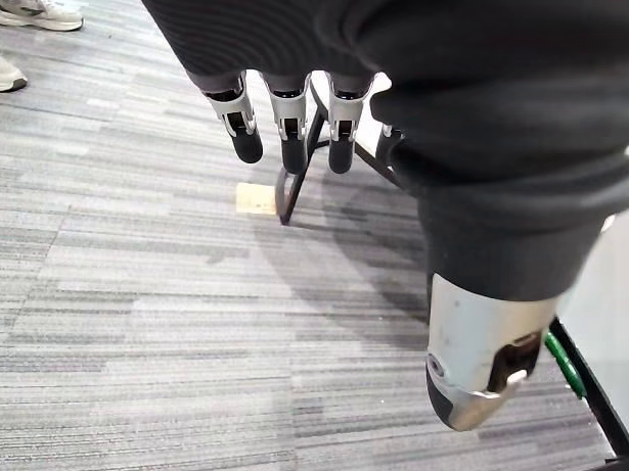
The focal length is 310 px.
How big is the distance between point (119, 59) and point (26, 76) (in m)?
0.305

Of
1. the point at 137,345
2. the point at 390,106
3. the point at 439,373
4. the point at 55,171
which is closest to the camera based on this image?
the point at 390,106

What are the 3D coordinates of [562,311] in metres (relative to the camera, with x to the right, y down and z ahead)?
(0.815, 0.249, 0.980)

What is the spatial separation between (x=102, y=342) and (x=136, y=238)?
24.3cm

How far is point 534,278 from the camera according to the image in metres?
0.066

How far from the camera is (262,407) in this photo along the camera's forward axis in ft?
1.840

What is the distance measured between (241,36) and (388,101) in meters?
0.041

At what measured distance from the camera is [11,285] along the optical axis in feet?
1.973

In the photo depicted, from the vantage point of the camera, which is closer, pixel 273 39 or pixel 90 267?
pixel 273 39

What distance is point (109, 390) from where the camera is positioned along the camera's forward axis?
0.531 meters

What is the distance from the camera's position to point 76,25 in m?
1.262

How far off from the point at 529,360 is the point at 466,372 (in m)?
0.017

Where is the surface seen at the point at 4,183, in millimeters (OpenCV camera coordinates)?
(-715, -120, 741)

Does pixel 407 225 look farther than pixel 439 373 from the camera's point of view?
Yes

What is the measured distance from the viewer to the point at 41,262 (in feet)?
2.110

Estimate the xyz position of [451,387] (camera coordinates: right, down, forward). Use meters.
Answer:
(0.044, 0.049, 0.096)

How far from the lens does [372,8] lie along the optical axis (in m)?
0.051

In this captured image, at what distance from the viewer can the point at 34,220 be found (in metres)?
0.699

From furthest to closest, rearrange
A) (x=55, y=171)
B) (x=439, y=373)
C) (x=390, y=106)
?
1. (x=55, y=171)
2. (x=439, y=373)
3. (x=390, y=106)

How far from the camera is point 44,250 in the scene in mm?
659

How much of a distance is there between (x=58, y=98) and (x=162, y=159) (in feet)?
1.321

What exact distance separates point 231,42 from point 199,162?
3.068 ft

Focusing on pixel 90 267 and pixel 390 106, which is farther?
pixel 90 267
